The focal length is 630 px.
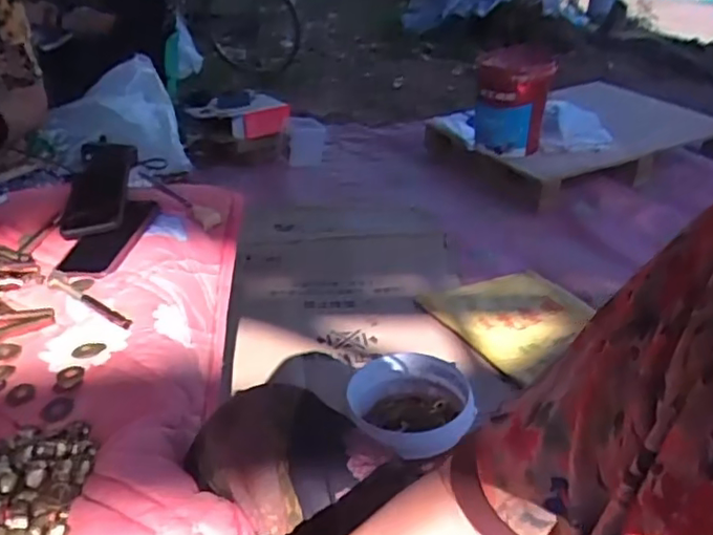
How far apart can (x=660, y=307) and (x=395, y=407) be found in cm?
94.7

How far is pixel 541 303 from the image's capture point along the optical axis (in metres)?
1.745

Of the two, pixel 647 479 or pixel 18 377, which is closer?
pixel 647 479

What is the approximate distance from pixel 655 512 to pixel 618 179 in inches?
103.59

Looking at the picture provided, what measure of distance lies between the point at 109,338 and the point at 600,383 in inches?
19.88

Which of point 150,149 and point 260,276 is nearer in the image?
point 260,276

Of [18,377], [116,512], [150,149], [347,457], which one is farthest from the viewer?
[150,149]

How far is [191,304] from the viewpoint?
745mm

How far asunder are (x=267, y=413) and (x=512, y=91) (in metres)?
2.268

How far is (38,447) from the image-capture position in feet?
1.580

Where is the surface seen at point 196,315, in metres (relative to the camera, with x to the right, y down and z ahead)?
(-0.191, 0.057, 0.748)

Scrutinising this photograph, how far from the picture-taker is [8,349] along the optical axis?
0.620 m

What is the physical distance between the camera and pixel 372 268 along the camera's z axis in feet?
6.123

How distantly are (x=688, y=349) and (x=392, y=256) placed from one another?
168.9cm

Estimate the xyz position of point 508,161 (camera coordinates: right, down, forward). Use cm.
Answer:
(63.4, -44.5, 262.9)

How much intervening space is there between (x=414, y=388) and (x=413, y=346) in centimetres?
37.9

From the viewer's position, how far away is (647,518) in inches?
9.38

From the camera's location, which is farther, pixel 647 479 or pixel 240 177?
pixel 240 177

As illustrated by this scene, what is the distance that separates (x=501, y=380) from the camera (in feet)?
4.744

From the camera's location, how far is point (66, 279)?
0.727 meters

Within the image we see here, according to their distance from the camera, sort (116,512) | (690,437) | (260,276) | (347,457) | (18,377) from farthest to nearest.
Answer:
(260,276)
(18,377)
(347,457)
(116,512)
(690,437)

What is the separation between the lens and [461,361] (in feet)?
4.889

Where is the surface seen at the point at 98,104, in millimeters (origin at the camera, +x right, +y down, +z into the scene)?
(-980, -618, 2374)
